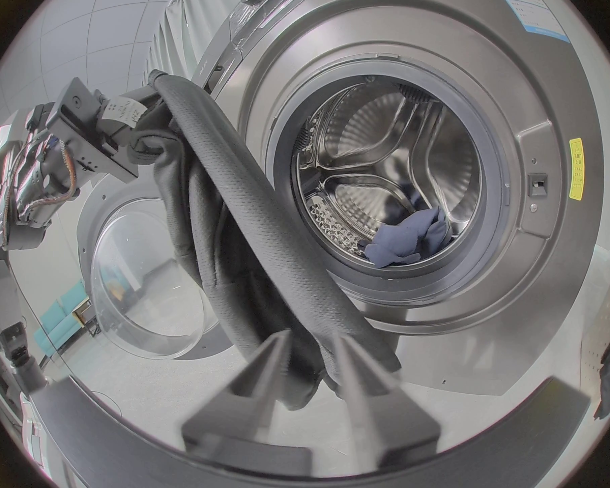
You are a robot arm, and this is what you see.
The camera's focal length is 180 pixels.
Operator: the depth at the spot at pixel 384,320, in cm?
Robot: 27.8
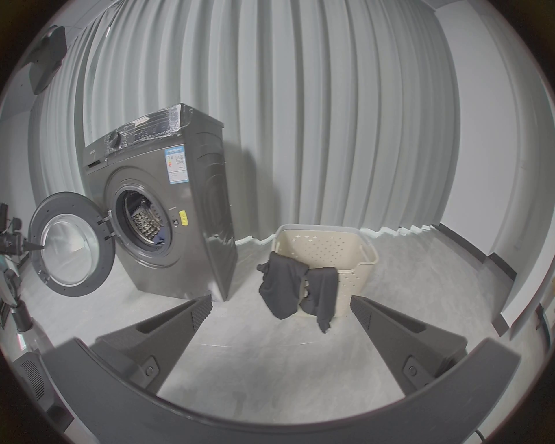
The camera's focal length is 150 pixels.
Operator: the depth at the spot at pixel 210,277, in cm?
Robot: 59.0
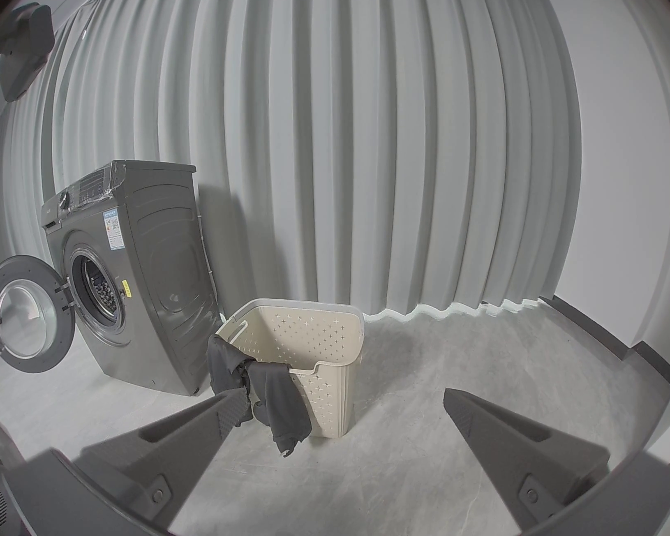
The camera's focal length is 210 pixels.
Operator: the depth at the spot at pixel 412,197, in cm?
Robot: 97.7
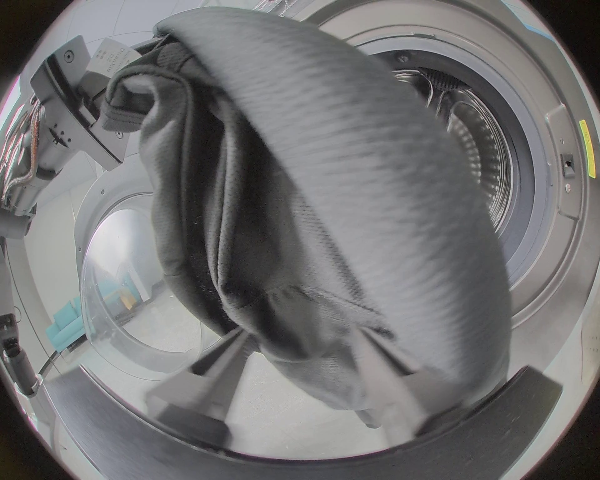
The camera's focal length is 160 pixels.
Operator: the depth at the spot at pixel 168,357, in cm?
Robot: 20.8
